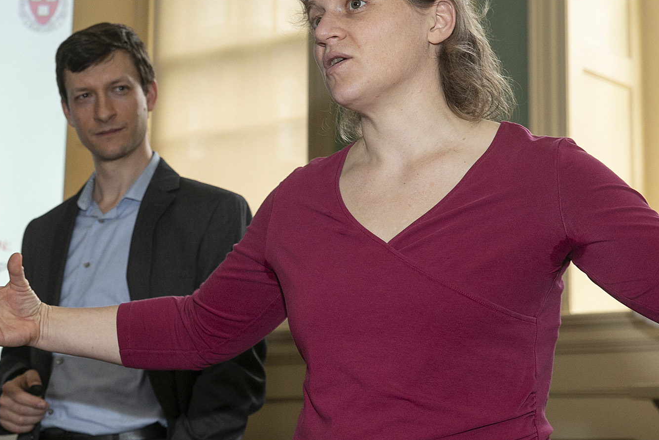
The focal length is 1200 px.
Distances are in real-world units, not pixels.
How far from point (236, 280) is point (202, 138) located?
3.96 meters

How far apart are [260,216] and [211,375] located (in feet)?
2.76

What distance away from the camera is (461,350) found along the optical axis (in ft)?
4.17

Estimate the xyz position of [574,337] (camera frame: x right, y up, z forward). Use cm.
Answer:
(84, -40, 415)

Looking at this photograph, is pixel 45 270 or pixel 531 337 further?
pixel 45 270

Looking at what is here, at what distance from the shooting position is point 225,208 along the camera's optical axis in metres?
2.49

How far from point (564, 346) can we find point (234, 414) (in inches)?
83.1

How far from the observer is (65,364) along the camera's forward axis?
2411 mm

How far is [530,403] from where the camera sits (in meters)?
1.30

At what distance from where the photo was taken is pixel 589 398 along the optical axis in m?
4.13

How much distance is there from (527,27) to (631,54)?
0.55 m

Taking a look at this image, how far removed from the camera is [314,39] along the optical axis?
5.03 feet

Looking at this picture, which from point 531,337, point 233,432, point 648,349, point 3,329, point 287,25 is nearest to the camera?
point 531,337

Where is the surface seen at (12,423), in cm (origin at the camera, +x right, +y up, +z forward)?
(-60, -39, 228)

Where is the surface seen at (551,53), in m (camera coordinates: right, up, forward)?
(0.79, 0.59, 4.25)

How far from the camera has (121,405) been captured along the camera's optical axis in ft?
7.70

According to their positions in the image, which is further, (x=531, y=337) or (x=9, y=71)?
(x=9, y=71)

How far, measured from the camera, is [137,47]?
2734 millimetres

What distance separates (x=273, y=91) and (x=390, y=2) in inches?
150

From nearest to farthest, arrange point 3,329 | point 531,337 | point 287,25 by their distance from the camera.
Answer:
point 531,337, point 3,329, point 287,25

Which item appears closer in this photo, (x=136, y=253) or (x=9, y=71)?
(x=136, y=253)

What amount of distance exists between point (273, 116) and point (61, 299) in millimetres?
2832

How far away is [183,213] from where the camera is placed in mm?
2479
